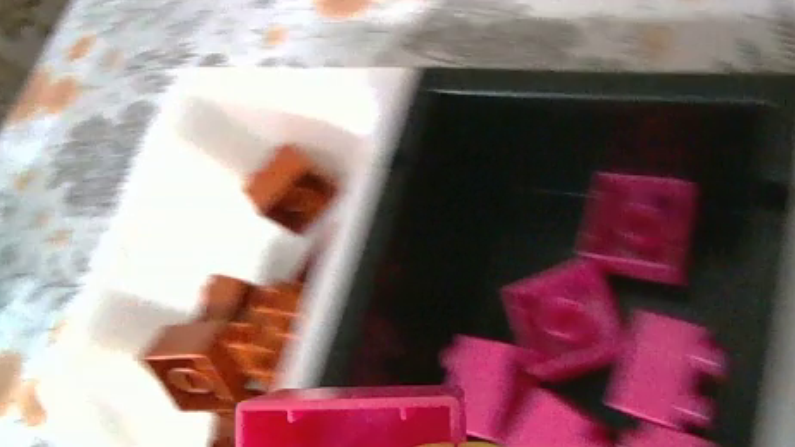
Imagine wiping the image blank with a sideways stroke beginning at the right border. Does the white tray near (186, 224) vanish ahead of the centre point?
no
With y measured upward from the image's bottom edge, which of the magenta-pink lego near (637, 227) or the pink brick near (561, 310) comes first when sorting by y descending?
the magenta-pink lego
